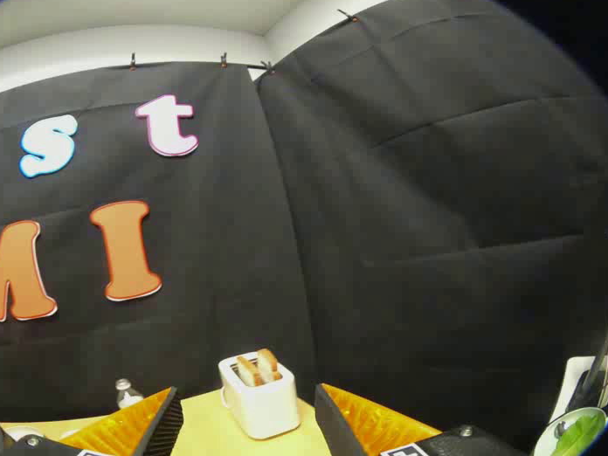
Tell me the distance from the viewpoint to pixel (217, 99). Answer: 0.929 m
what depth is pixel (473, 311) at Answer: 0.573 m
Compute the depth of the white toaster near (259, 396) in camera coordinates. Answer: 0.415 m
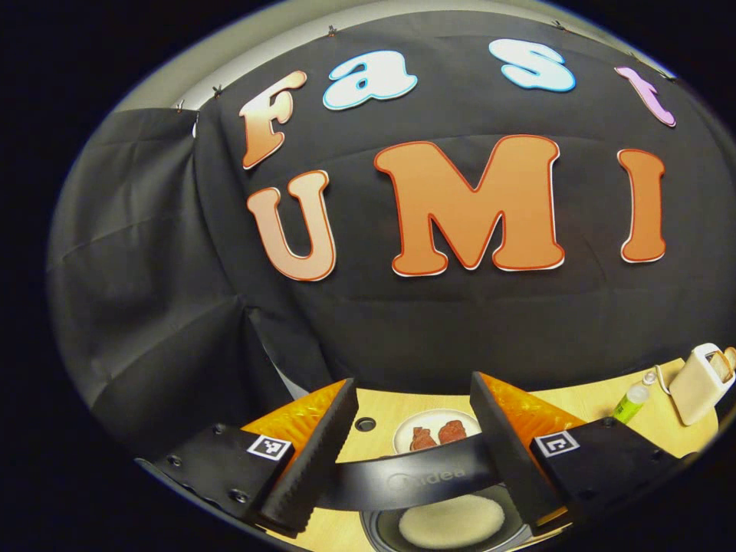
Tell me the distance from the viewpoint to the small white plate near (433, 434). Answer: 0.446 m
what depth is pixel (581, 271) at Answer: 0.377 m
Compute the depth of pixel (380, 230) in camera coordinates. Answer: 0.525 m
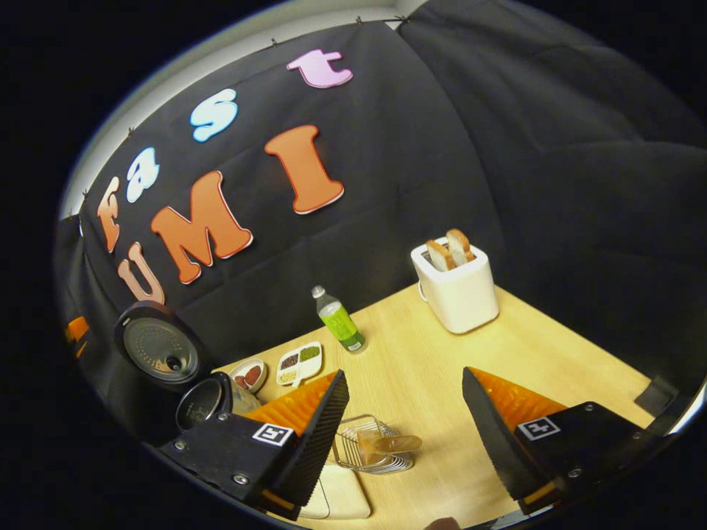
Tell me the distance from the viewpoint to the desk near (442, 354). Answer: 0.409 m
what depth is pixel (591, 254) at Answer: 0.396 m
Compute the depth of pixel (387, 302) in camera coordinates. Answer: 0.740 m
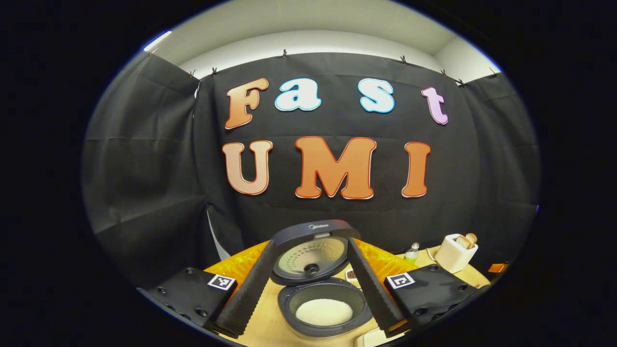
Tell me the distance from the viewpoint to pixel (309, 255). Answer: 0.322 m
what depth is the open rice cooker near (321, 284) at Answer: 0.341 m
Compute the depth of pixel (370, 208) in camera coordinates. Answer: 0.699 m
